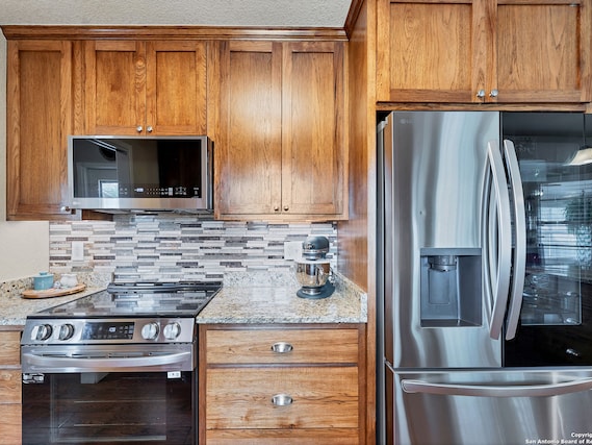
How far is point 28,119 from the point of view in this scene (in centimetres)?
182

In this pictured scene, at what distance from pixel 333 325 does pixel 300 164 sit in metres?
0.87

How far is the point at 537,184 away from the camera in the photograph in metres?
1.40

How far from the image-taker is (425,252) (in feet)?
4.61

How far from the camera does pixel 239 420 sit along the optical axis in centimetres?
147

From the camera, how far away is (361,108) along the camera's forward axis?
1.62 m

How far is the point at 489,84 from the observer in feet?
4.95

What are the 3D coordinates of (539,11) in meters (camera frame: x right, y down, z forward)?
(1.04, -0.90, 1.53)

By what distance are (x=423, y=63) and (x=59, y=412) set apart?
214 centimetres

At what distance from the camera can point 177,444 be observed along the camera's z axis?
1442mm

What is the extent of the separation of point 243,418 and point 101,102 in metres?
1.74

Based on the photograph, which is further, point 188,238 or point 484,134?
point 188,238

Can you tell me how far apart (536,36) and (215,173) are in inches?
62.9

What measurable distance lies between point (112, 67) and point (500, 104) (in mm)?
1935

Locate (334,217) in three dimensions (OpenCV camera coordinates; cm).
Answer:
(21, -3, 191)

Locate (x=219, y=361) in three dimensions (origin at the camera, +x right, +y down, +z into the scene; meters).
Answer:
(-0.33, 0.60, 1.47)

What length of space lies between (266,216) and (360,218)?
53cm

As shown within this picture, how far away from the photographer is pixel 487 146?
1.38m

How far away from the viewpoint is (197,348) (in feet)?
4.83

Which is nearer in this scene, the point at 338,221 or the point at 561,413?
the point at 561,413
